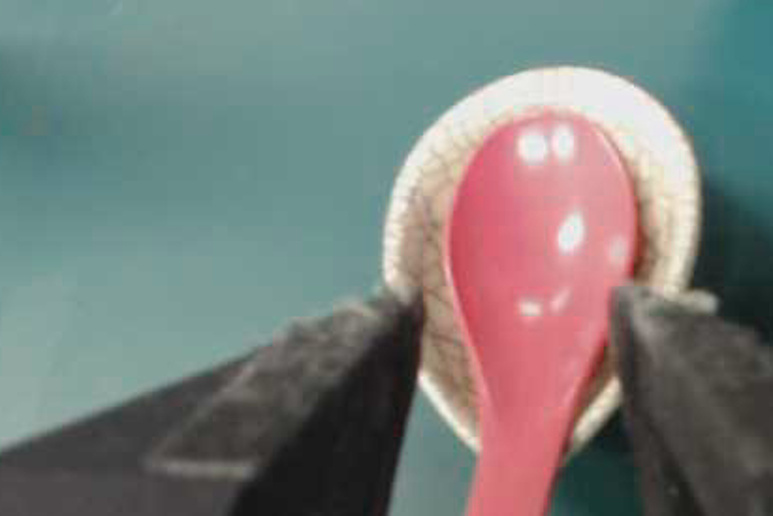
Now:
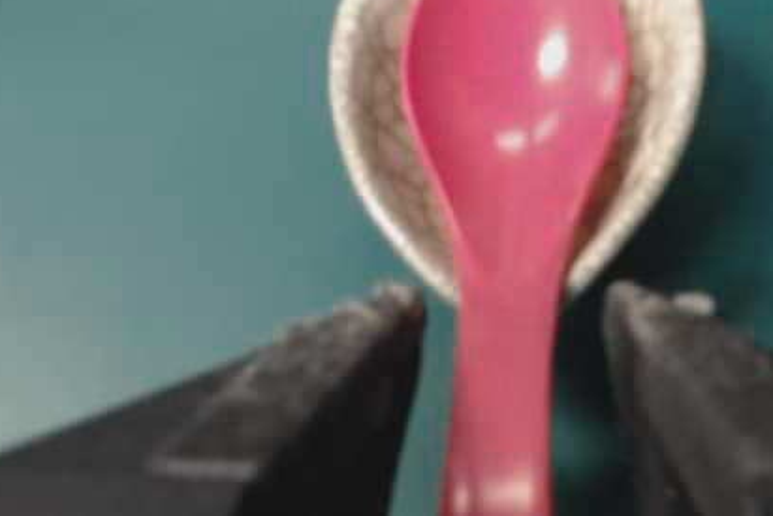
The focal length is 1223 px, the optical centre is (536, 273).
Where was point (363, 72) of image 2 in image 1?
[413, 245]
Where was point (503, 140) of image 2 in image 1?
[525, 307]
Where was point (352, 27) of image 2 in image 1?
[403, 208]
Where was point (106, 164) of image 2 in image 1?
[213, 324]
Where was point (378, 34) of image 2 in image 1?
[427, 212]
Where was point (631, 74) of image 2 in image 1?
[641, 237]
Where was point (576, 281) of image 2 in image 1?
[580, 432]
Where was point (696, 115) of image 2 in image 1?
[713, 264]
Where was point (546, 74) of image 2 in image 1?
[563, 246]
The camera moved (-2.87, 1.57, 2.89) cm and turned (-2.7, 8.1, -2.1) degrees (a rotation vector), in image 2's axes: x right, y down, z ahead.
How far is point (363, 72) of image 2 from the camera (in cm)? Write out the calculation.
In image 1: (413, 245)
Lens distortion: small
Without the rotation = (413, 245) rotated by (2.7, -8.1, 2.1) degrees = (236, 178)
Disparity in x = 236 - 363 = -127 px
Pixels from centre = 236 - 536 = -300 px
Depth = (focal length * move right - pixels from centre * move ahead) / disparity = (1223 * (-2.87) - (-300) * 2.89) / (-127) = (-3510.01 - (-867)) / (-127) = -2643.01 / (-127) = 20.8 cm
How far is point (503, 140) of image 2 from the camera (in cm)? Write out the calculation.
In image 1: (525, 307)
Lens distortion: small
Without the rotation = (525, 307) rotated by (2.7, -8.1, 2.1) degrees = (351, 246)
Disparity in x = 351 - 503 = -152 px
Pixels from centre = 351 - 536 = -185 px
Depth = (focal length * move right - pixels from centre * move ahead) / disparity = (1223 * (-2.87) - (-185) * 2.89) / (-152) = (-3510.01 - (-534.65)) / (-152) = -2975.36 / (-152) = 19.6 cm
